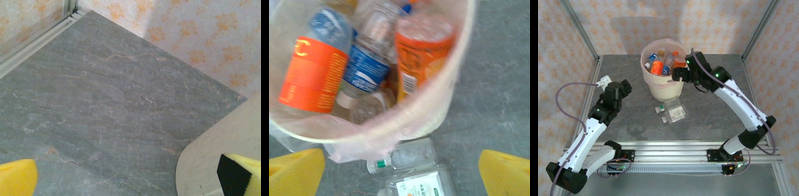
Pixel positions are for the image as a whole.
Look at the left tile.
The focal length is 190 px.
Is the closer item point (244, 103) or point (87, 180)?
point (244, 103)

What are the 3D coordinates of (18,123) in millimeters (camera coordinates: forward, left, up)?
(325, 201, -46)

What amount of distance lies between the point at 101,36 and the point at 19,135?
34.1cm

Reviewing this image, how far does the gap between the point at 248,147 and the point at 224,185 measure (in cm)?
15.9

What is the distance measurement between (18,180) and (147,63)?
0.479 m

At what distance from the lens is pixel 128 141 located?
1.241 feet

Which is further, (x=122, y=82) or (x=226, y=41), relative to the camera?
(x=226, y=41)

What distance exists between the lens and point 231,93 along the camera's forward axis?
58.4 centimetres

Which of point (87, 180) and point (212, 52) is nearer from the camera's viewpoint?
point (87, 180)

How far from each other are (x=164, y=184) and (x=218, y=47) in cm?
39.5

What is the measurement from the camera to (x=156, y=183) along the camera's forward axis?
1.148 ft

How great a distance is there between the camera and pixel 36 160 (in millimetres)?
304

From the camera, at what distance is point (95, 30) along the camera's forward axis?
1.757ft

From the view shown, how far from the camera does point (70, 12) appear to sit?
1.911ft

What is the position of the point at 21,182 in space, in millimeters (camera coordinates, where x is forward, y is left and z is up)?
(82, 49, -38)

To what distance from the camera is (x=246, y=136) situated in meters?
0.227

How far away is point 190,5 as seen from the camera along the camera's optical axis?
47.8 cm
